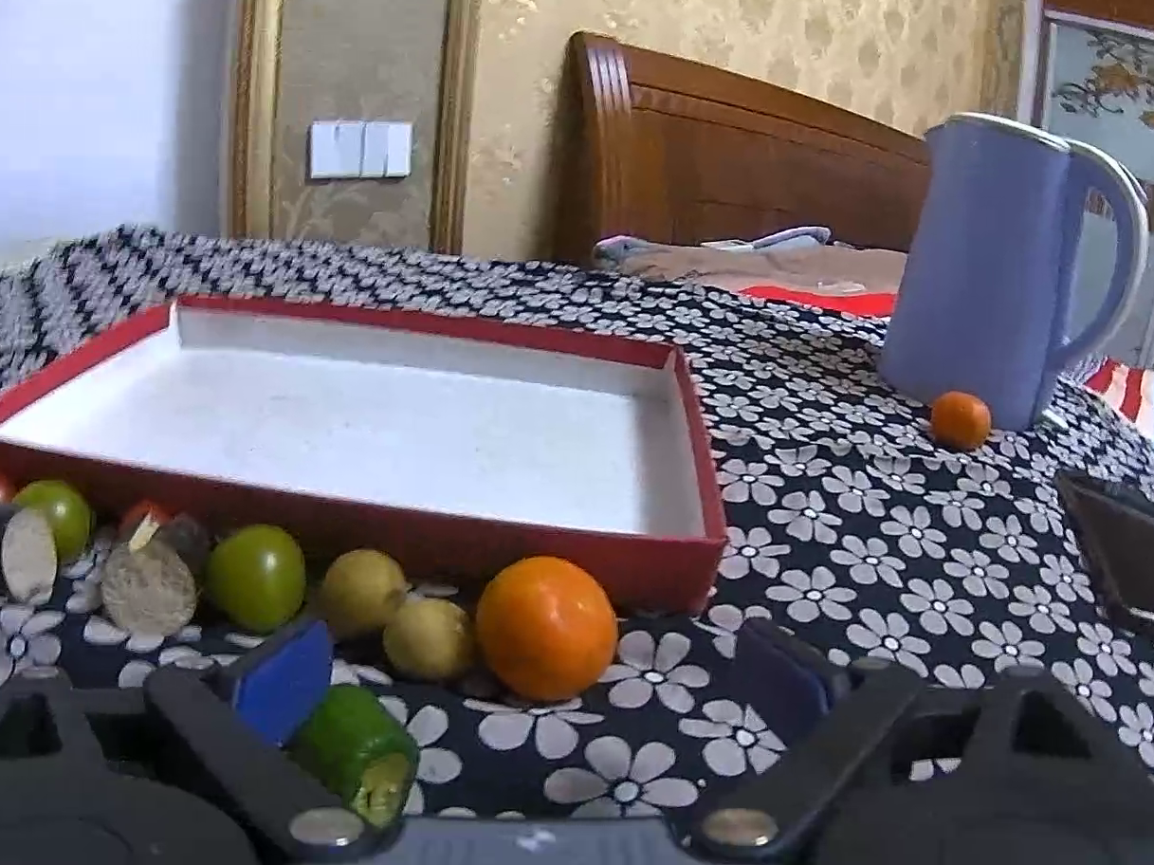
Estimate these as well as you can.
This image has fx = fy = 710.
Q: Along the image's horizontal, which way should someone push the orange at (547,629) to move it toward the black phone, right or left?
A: right
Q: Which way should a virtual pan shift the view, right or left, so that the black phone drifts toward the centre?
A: right
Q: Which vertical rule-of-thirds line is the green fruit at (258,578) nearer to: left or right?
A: left
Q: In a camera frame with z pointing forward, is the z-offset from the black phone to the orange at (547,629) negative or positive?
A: negative
